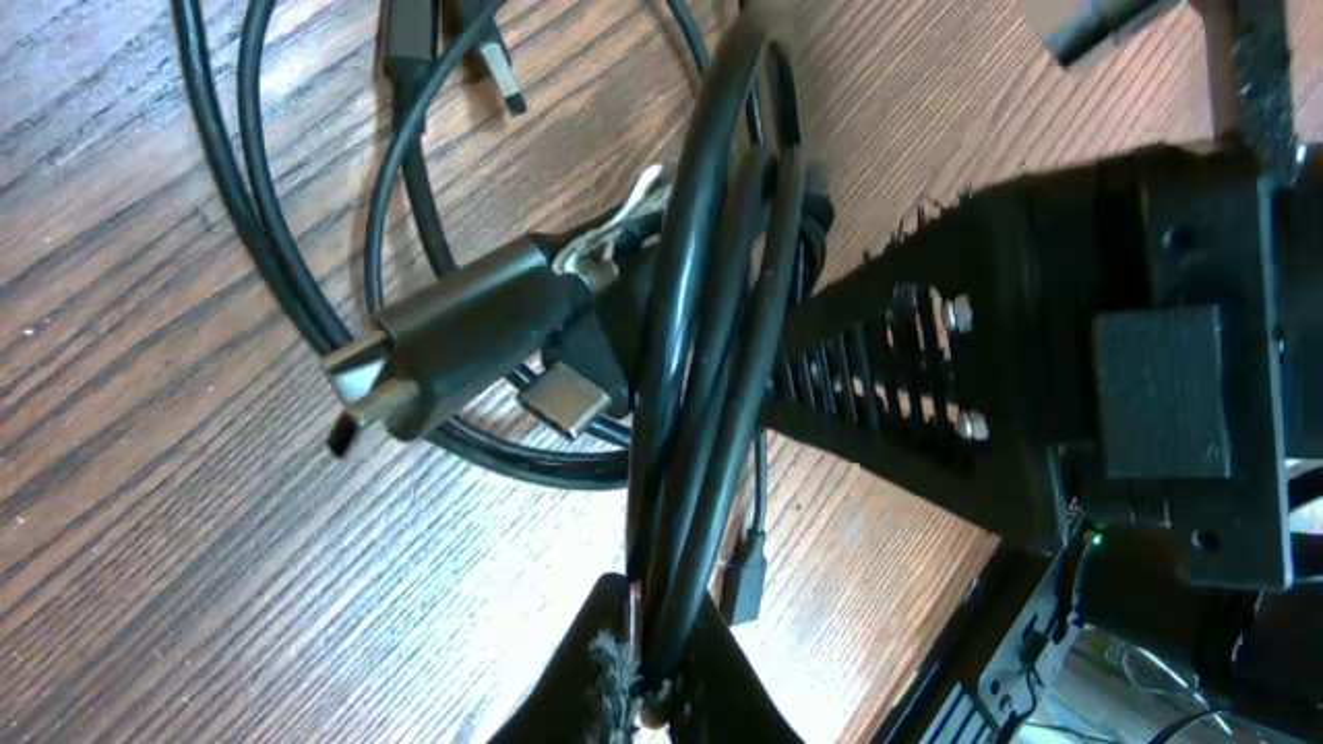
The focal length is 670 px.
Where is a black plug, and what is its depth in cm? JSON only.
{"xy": [747, 569], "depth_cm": 23.8}
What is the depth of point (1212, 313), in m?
0.094
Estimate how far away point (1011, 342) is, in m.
0.113
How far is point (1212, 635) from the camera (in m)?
0.275
